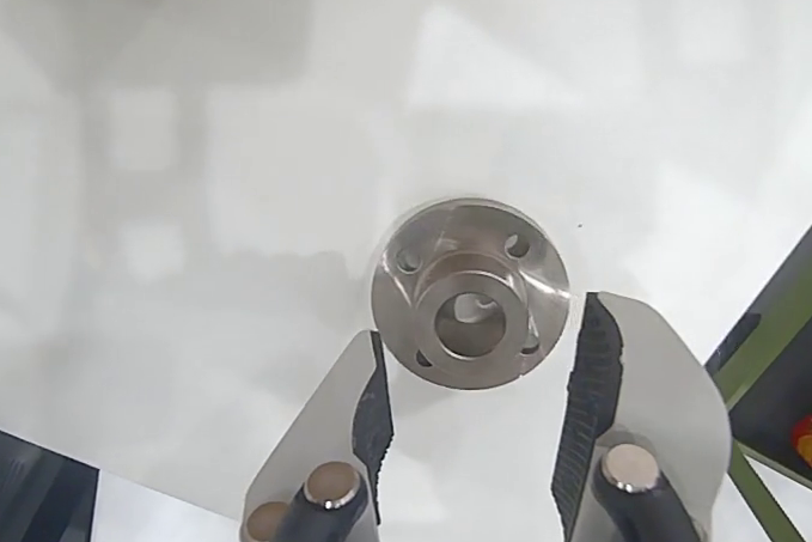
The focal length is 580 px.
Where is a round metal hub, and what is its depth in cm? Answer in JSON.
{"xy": [468, 290], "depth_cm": 14.9}
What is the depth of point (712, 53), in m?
0.138
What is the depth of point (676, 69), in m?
0.140
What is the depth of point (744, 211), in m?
0.154
